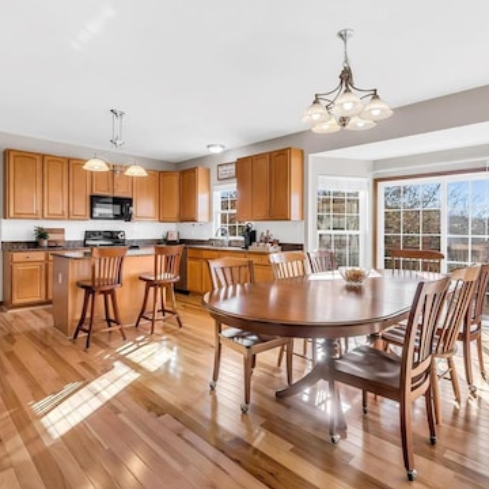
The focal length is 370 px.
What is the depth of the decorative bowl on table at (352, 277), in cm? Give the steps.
Opposite edges: (338, 271), (370, 271)
Actual span ≈ 23.7 cm
Apparent span = 370 - 338 = 32 px
Depth = focal length · actual span / apparent span = 370 · 23.7 / 32 = 274.0 cm
